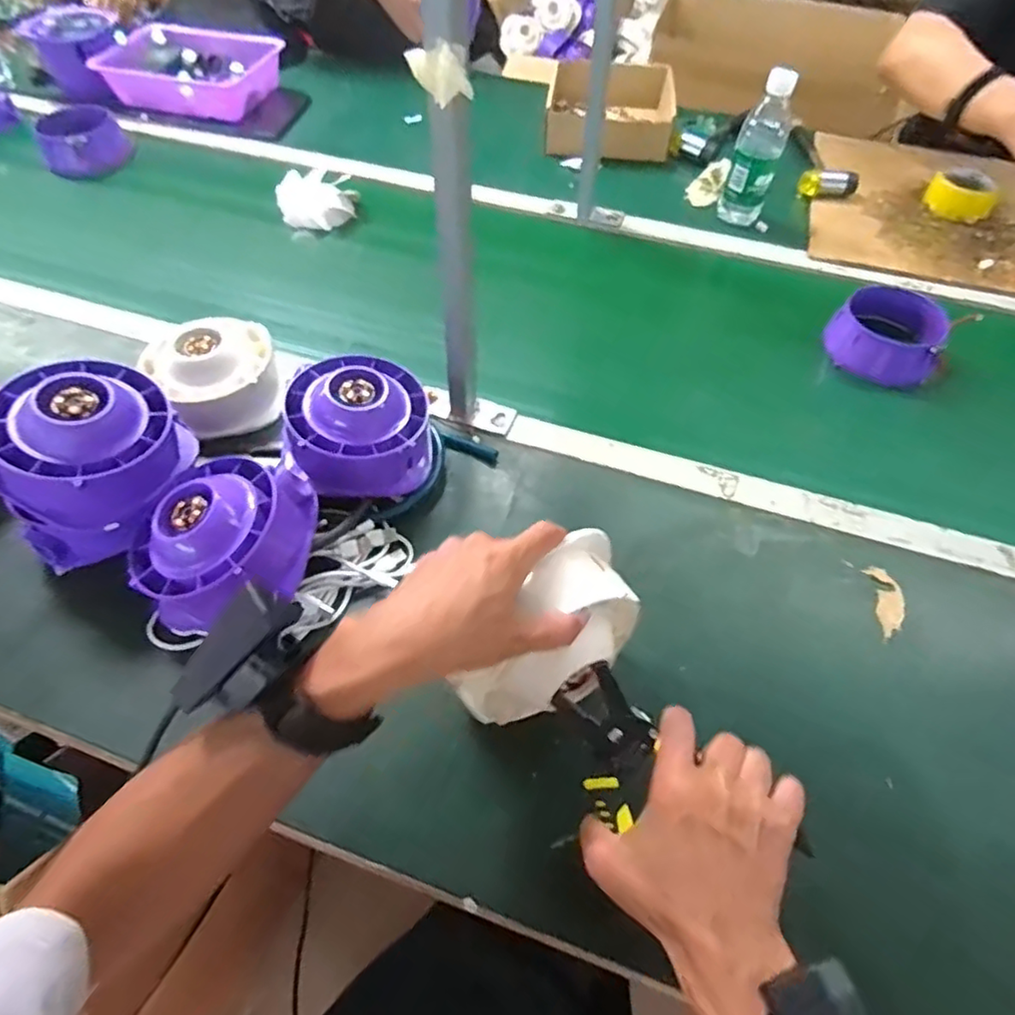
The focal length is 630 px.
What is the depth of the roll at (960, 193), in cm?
92.2
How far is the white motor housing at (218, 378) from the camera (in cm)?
67.0
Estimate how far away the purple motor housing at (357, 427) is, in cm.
59.5
